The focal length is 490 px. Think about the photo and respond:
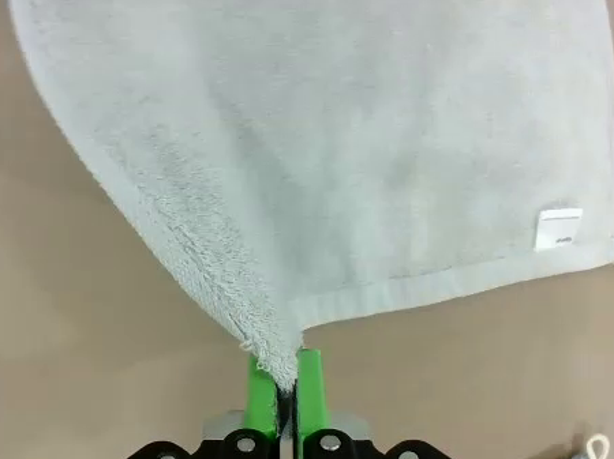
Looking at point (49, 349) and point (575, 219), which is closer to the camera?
point (49, 349)

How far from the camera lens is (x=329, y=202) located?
0.245 metres

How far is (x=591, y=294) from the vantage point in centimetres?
29.0

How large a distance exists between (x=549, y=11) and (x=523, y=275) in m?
0.157

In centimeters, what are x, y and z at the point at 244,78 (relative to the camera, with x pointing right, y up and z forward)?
(-2.9, 7.2, 22.5)

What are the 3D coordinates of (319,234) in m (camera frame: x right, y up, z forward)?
(0.007, -0.003, 0.248)

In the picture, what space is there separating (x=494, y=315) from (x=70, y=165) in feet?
0.810

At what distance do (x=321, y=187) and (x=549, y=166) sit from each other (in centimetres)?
13.7

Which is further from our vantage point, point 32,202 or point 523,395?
point 523,395

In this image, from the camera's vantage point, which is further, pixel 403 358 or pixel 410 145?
pixel 403 358

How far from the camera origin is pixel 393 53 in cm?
23.6

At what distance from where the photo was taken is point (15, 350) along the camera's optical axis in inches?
9.06

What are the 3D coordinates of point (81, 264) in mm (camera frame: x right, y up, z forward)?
(-112, -17, 228)

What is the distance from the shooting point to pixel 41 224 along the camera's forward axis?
0.724ft

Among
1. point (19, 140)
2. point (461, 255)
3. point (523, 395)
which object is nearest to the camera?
point (19, 140)

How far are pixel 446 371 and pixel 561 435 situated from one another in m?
0.132

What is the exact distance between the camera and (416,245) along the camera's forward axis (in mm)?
258

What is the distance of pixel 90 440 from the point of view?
248 millimetres

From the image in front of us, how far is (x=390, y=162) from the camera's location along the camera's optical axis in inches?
9.71

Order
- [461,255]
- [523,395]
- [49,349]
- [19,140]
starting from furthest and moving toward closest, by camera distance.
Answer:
[523,395], [461,255], [49,349], [19,140]

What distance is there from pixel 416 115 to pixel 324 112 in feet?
0.159

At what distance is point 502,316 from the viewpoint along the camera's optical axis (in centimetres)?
27.9

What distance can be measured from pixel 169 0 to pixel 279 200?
0.364 ft
